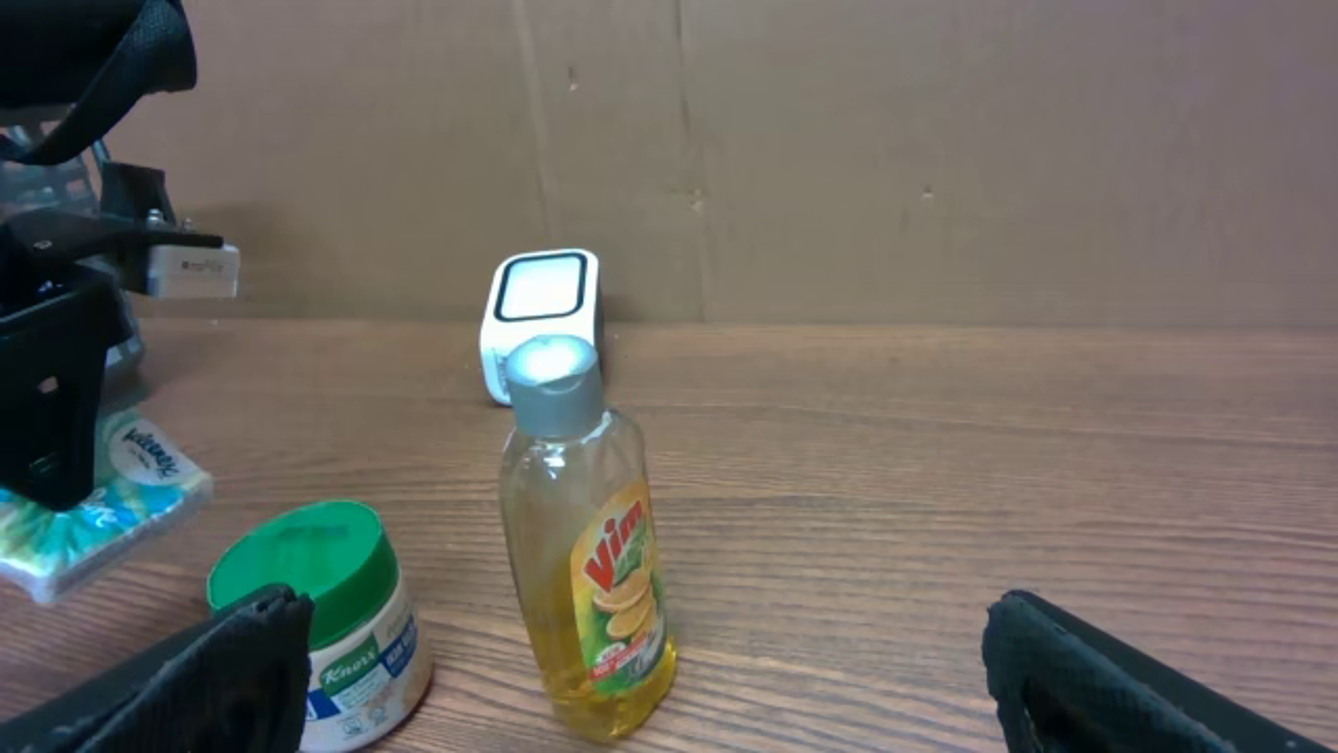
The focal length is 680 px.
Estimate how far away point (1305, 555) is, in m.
0.318
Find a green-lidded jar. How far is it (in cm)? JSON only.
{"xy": [323, 553], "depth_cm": 25.6}
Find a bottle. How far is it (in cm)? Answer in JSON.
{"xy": [582, 551], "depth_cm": 22.8}
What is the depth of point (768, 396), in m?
0.509
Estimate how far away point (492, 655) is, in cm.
31.8
